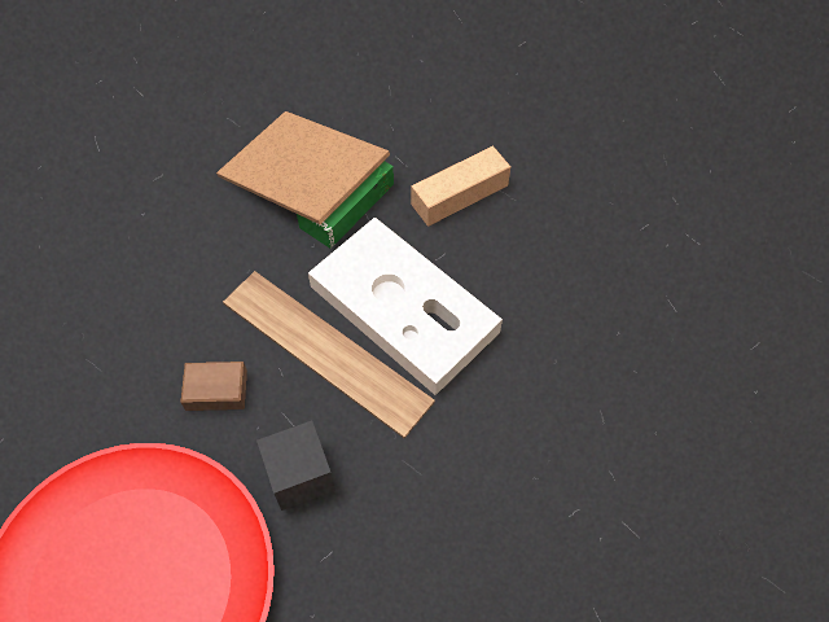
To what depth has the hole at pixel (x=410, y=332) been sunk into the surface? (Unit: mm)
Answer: 8 mm
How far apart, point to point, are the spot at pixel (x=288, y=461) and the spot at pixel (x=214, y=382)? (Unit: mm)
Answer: 84 mm
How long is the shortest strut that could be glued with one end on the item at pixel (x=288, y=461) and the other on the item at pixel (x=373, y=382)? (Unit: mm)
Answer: 36 mm
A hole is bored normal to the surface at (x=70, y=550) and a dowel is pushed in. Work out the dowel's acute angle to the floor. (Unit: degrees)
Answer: 90 deg
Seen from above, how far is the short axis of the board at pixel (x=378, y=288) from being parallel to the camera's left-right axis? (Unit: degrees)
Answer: 47 deg
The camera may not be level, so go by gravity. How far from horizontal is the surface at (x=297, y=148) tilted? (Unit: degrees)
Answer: 15 deg
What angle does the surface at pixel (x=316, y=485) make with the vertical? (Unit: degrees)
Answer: 0 deg
